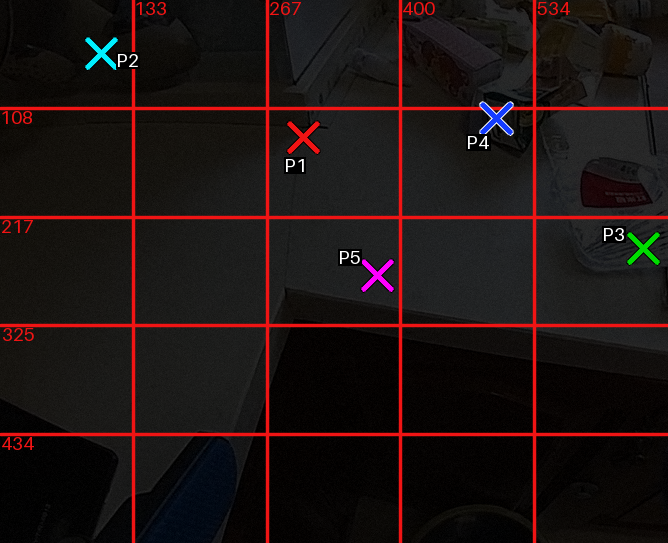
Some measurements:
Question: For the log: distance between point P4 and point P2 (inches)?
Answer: 15.2

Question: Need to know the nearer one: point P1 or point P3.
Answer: point P3

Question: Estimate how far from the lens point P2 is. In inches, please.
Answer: 18.4

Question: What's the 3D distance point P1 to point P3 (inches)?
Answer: 12.6

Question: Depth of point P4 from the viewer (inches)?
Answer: 17.5

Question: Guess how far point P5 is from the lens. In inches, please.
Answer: 15.5

